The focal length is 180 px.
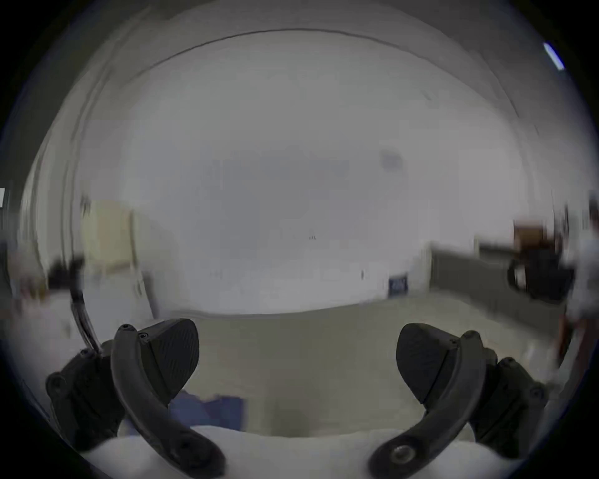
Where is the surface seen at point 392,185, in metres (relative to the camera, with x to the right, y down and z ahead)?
(0.672, -0.396, 1.132)

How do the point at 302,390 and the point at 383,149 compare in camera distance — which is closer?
the point at 302,390

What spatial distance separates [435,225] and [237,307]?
65.02 inches

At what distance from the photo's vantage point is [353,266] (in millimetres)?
1162

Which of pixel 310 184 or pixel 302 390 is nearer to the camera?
pixel 302 390

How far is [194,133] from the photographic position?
1.002 m

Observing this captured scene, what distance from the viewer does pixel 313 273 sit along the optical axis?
114.2 centimetres

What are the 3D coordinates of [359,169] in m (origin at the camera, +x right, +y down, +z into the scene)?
(0.410, -0.482, 1.104)

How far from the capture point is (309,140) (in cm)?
106.4

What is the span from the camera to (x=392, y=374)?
1.585 ft

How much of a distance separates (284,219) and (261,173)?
0.332 metres

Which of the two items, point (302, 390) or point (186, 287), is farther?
point (186, 287)

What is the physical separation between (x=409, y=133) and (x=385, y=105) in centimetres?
30.1

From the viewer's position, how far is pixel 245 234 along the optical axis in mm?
1094

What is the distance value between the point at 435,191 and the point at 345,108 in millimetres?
973

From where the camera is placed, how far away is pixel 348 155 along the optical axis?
1.089 metres

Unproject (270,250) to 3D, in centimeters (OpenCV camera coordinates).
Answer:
(-18.7, 6.7, 111.2)

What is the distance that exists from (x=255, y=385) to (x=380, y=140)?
61.81 inches

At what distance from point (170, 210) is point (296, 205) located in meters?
0.909

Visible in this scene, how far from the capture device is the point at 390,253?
1175 mm

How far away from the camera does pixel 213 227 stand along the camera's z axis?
1.075 meters
